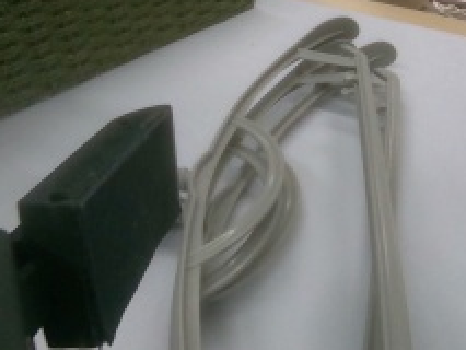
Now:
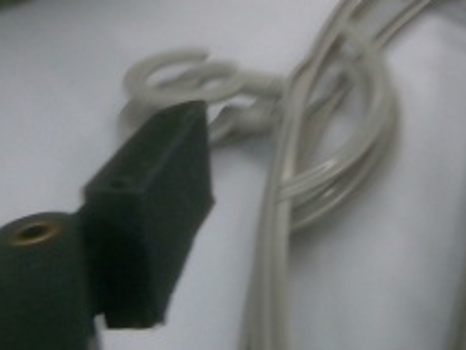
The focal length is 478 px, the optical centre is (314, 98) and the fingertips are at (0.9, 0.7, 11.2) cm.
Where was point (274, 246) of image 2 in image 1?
[187, 308]
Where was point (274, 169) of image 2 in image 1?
[184, 242]
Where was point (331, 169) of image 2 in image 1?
[234, 234]
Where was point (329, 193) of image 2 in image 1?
[234, 260]
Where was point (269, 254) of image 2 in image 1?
[183, 316]
